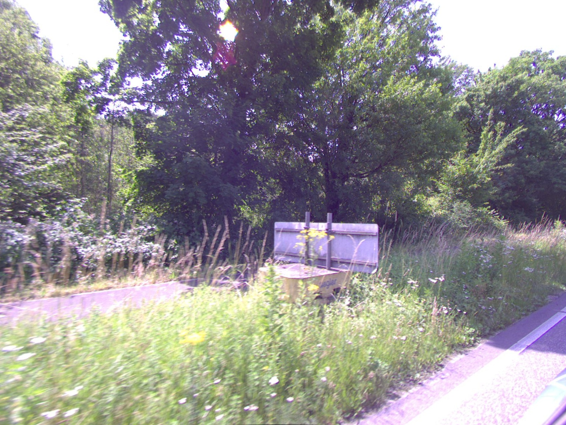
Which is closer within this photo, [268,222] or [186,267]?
[186,267]

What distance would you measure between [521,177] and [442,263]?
85.4ft

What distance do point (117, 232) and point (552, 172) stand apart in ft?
107

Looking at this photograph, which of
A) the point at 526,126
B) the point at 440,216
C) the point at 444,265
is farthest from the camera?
the point at 526,126

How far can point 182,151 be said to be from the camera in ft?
36.7

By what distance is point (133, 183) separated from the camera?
13.0 metres

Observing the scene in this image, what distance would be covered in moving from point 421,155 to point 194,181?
1024 centimetres

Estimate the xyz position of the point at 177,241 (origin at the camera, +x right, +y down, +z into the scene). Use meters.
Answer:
(-3.00, 0.78, 9.96)

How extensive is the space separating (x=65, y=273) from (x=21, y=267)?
928mm

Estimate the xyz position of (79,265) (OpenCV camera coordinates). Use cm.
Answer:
(-481, 121, 826)

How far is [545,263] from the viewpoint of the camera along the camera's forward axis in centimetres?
834

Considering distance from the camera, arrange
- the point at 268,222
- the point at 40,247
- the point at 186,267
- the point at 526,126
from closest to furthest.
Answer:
the point at 40,247, the point at 186,267, the point at 268,222, the point at 526,126

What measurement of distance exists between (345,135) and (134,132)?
8648mm

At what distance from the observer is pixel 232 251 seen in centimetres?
1125

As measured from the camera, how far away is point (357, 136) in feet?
46.3

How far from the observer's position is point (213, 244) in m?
10.5

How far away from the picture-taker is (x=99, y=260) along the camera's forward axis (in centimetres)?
832

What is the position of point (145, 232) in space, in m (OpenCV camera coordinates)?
(-3.60, 0.49, 9.14)

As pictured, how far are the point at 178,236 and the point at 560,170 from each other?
30.4 m

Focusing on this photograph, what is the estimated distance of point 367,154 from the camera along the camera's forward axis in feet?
47.2

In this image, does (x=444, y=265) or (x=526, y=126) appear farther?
(x=526, y=126)

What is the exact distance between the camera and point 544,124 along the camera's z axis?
28874 mm

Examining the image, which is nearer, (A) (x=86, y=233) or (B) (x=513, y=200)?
(A) (x=86, y=233)
